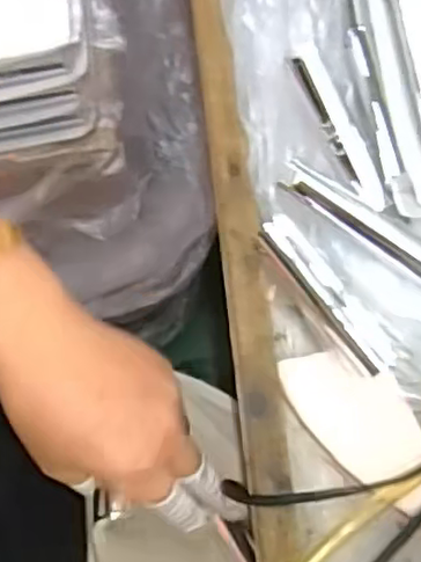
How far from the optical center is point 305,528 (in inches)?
13.72

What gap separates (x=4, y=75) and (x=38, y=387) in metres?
0.330

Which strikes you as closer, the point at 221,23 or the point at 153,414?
the point at 153,414

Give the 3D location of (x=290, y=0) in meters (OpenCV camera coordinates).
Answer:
(0.044, -0.148, 0.403)

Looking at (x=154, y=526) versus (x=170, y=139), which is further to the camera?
(x=170, y=139)

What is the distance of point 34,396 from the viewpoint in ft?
1.081

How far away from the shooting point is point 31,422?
0.332 m

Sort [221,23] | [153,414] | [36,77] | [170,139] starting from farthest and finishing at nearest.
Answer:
[170,139] > [36,77] > [221,23] > [153,414]

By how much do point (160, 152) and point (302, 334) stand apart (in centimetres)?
40.6

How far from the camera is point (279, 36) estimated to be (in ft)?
1.290

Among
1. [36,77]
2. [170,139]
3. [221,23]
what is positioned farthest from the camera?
[170,139]

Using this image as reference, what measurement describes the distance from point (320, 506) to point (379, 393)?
0.063 m

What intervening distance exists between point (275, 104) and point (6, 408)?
0.203 meters

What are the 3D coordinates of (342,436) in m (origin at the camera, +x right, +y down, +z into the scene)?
(0.068, 0.079, 0.367)

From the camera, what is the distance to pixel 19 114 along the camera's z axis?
24.47 inches

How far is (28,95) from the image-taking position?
1.986 feet

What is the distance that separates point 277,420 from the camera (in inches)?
13.66

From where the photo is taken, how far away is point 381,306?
0.368 m

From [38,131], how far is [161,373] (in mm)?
357

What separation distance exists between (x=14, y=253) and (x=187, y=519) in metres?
0.158

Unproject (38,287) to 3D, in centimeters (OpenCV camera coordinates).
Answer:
(-7.5, 0.4, 33.6)

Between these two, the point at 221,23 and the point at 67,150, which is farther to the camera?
the point at 67,150

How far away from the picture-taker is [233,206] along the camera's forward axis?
383mm
